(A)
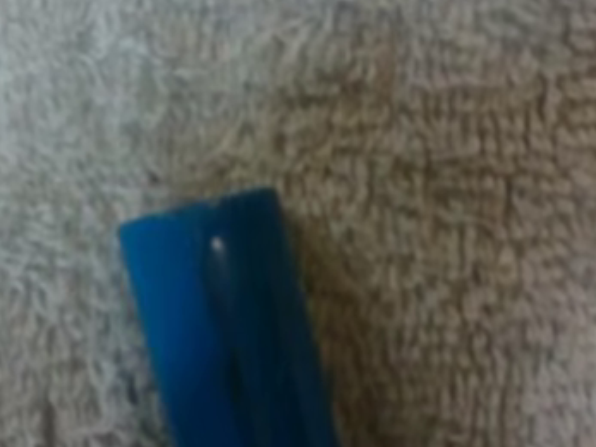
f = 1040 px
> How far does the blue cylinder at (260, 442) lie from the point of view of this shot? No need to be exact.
0.11 meters
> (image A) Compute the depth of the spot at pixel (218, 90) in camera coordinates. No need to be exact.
0.12 meters
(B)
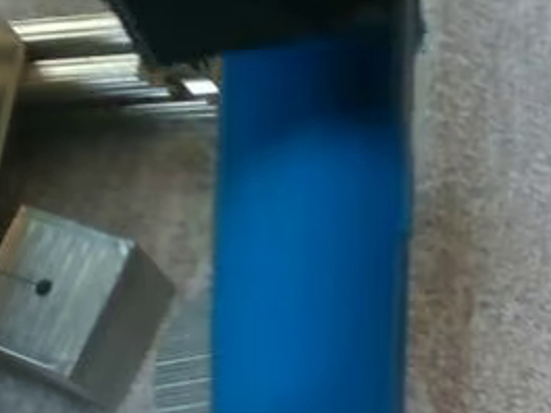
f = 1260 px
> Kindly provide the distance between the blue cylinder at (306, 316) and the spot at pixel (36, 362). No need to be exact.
0.24 meters
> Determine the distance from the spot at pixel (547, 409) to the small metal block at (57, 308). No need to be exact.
0.13 meters
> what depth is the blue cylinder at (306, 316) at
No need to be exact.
0.09 meters
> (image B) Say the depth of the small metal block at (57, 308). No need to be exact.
0.33 meters
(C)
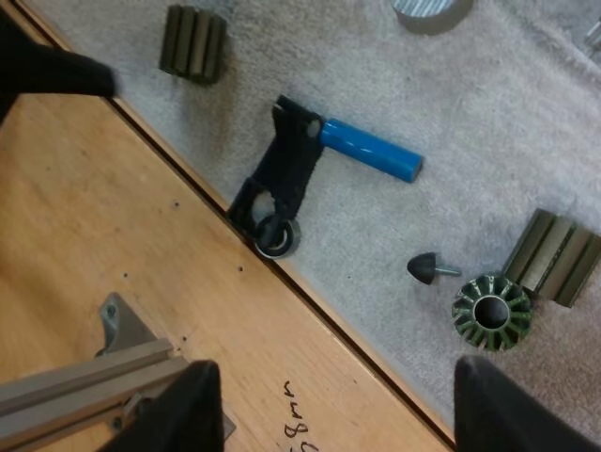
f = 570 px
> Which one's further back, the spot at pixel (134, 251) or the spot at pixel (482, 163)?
the spot at pixel (134, 251)
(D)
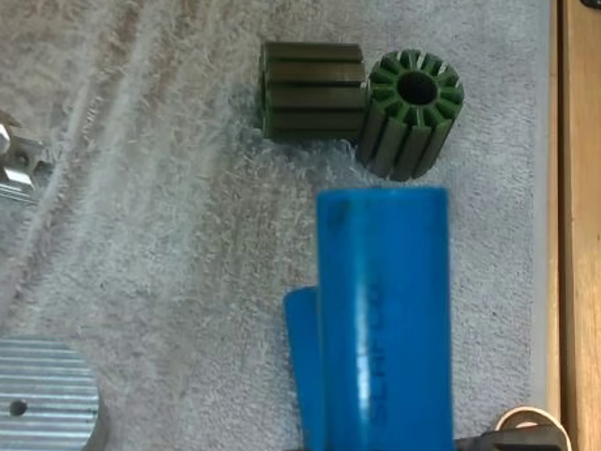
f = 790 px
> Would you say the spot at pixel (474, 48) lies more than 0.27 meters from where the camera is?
yep
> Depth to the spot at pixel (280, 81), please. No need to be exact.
0.33 meters
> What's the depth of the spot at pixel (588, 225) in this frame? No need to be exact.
0.35 meters
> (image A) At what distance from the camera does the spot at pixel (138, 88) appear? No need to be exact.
0.12 meters
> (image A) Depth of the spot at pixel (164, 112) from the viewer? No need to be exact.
0.12 meters
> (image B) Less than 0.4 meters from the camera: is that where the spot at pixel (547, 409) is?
yep
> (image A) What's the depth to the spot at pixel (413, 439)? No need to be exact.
0.12 meters
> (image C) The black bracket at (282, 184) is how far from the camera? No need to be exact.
0.38 meters
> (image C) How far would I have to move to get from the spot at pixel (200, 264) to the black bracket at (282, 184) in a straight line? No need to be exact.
0.09 meters
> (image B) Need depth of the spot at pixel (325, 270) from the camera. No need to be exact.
0.09 meters
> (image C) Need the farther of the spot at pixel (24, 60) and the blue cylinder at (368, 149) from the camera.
the blue cylinder at (368, 149)
